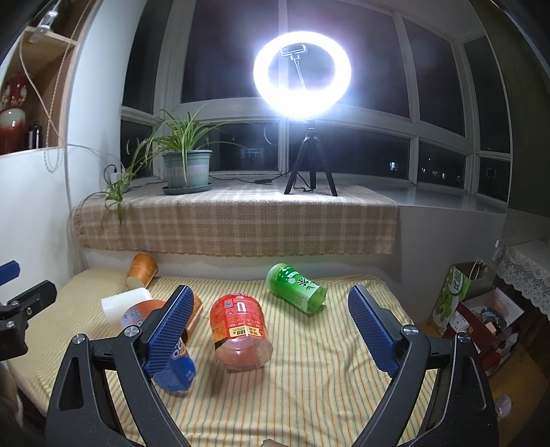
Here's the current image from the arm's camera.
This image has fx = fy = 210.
[request] How much more distant from the viewpoint is the spot at <272, 319> than the red printed cup @ <241, 332>? Use a full sentence.
[reply] The depth gap between the red printed cup @ <241, 332> and the farther spot at <272, 319> is 13.1 cm.
[request] How far does the camera sit from the spot at <227, 263>? Use a full sentence.
[reply] The camera's distance to the spot at <227, 263> comes out to 49.8 cm.
[request] what depth is the spot at <236, 113> at
Use a full sentence.
[reply] The camera's distance to the spot at <236, 113> comes out to 105.6 cm.
[request] Now find how far the spot at <227, 263> is from the red printed cup @ <241, 332>. Use a full sentence.
[reply] The real-world distance between the red printed cup @ <241, 332> and the spot at <227, 263> is approximately 27.3 cm.
[request] What's the straight distance from the spot at <399, 339> over to the spot at <272, 319>? Use a full sentence.
[reply] The spot at <399, 339> and the spot at <272, 319> are 33.2 cm apart.
[request] Let me know the depth of the spot at <404, 154>. Use a full sentence.
[reply] Seen from the camera, the spot at <404, 154> lies at a depth of 116.7 cm.
[request] please estimate depth for the spot at <183, 367>
Use a full sentence.
[reply] Relative to the camera, the spot at <183, 367> sits at a depth of 19.8 cm.
[request] Distance between the spot at <404, 154> and the spot at <183, 367> please
Use a full sentence.
[reply] The straight-line distance between the spot at <404, 154> and the spot at <183, 367> is 154.8 cm.
